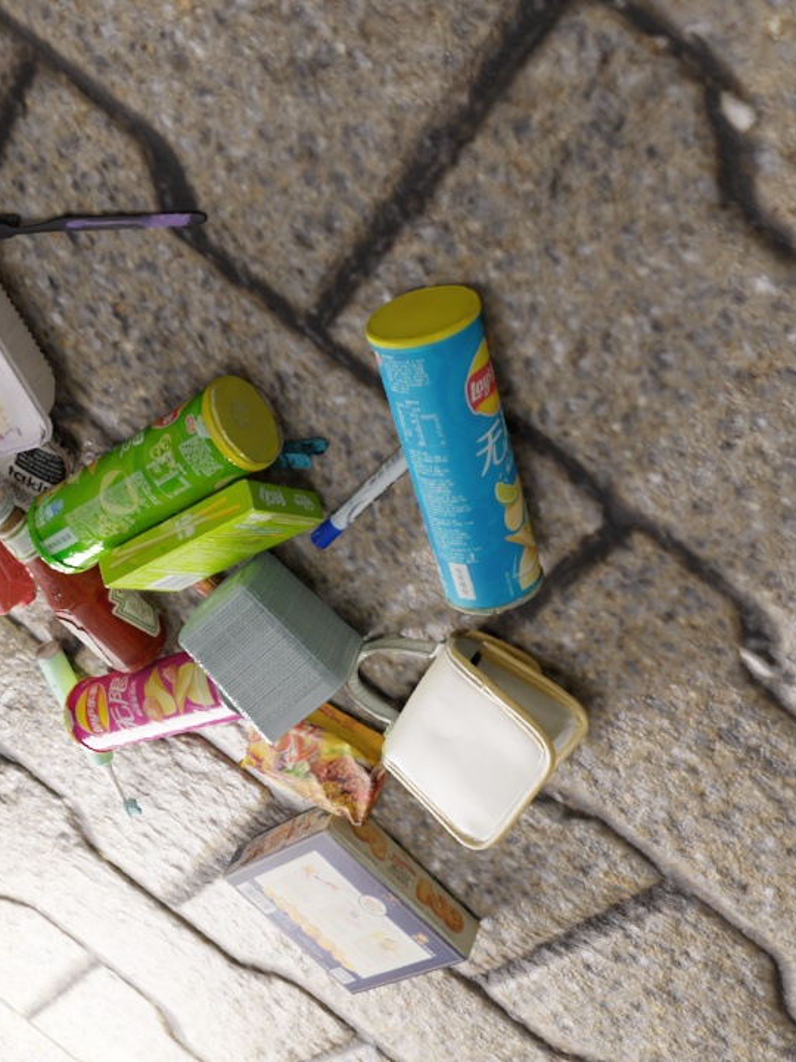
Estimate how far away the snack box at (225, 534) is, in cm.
101.1
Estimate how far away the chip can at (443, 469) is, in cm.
87.2
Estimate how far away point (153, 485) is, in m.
0.971
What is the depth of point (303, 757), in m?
1.133
